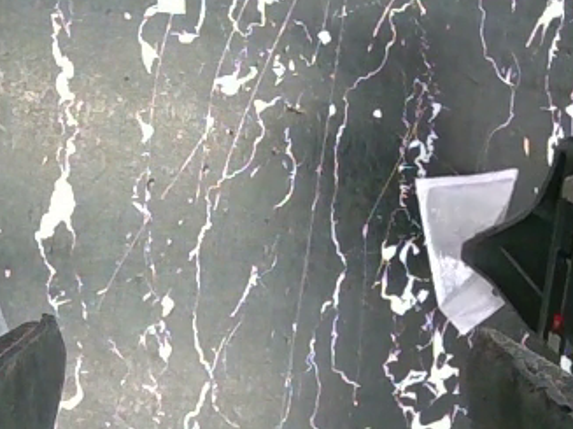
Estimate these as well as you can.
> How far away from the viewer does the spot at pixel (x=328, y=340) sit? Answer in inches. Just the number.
15.7
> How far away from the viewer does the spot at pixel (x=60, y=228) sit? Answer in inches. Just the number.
13.2
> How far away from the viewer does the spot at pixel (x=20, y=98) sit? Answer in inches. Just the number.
12.7
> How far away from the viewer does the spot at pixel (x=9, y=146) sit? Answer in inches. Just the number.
12.7
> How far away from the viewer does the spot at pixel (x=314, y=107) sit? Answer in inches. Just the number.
15.1
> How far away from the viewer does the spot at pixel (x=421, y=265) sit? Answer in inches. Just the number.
16.5
